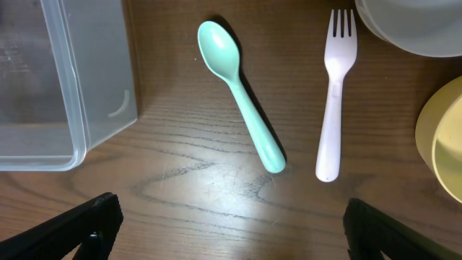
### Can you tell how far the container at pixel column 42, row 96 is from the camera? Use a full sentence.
The depth of the container at pixel column 42, row 96 is 26.7 cm.

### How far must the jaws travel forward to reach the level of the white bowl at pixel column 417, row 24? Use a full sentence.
Counting only the direction the gripper points, the white bowl is ahead of the jaw tips by 13.8 cm.

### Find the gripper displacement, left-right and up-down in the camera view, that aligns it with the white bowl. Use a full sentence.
For the TCP to aim directly at the white bowl, the required in-plane correction is 15.4 cm to the right and 7.0 cm up.

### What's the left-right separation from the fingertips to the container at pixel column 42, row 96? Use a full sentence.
The sideways correction needed to align the end effector with the container at pixel column 42, row 96 is 21.6 cm to the left.

